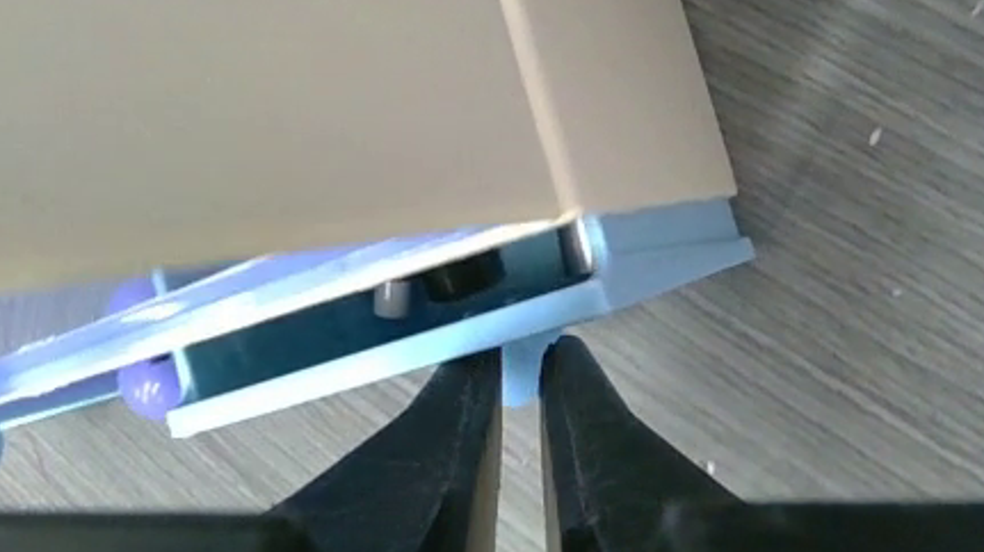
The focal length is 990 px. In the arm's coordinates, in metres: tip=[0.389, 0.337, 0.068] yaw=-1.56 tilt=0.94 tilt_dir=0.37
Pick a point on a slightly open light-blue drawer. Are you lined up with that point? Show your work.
Slightly open light-blue drawer: pixel (402, 338)
Spot straight below the gripper: (634, 323)
Error right in the picture ≈ -0.007 m
Error up in the picture ≈ 0.004 m
Picture right, in the arm's axes = (cos(yaw), sin(yaw)) = (cos(-1.56), sin(-1.56)) = (0.011, -1.000)
Picture up, in the arm's axes = (-sin(yaw), cos(yaw)) = (1.000, 0.011)
Move = error right × picture right + error up × picture up = -0.007 × (0.011, -1.000) + 0.004 × (1.000, 0.011) = (0.004, 0.007) m
Goal = tip + move = (0.389, 0.337) + (0.004, 0.007) = (0.393, 0.344) m
Distance to move = √(0.004² + 0.007²) = 0.008 m
Lined up (within 0.02 m)? 0.008 < 0.02, so yes
